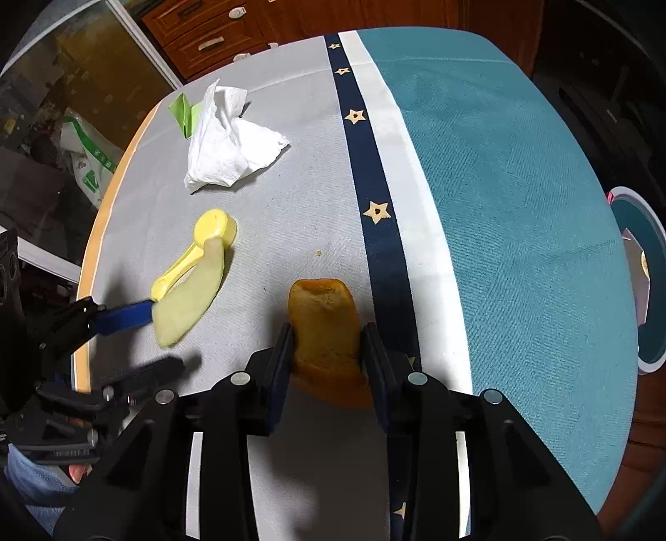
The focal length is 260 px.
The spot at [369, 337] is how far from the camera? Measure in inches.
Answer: 4.0 inches
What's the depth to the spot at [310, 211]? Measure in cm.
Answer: 16.0 centimetres
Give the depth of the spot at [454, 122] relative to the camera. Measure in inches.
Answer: 6.2 inches
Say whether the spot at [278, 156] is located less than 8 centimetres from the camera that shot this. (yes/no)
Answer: no
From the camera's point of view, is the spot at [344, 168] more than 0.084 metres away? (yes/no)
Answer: yes
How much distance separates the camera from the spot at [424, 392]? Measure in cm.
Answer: 6.6 centimetres
